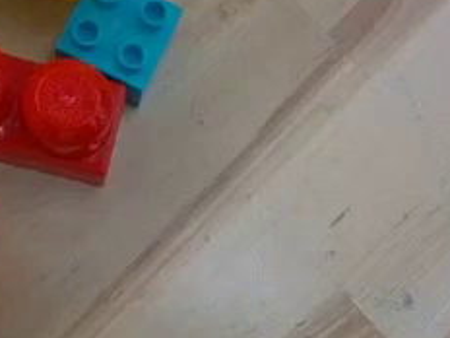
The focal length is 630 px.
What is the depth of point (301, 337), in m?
0.224
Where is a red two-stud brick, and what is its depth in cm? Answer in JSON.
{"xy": [26, 113], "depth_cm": 18.2}
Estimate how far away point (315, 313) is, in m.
0.226
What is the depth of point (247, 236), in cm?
22.4
